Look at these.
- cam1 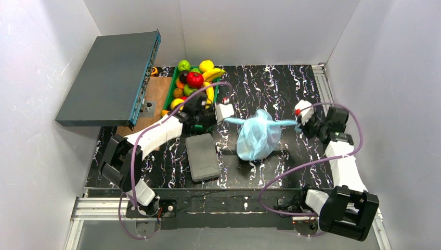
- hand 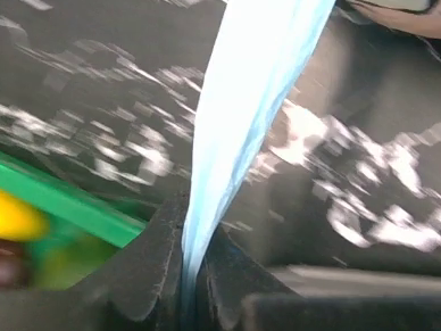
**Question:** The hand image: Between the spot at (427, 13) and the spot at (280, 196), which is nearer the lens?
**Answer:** The spot at (427, 13)

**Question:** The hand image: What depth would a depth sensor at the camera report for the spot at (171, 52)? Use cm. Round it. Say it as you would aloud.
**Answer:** Twenty-six centimetres

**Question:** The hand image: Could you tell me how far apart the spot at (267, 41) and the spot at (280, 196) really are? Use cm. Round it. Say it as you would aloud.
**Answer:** Sixteen centimetres

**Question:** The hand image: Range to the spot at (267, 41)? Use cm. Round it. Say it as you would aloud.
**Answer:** Ten centimetres

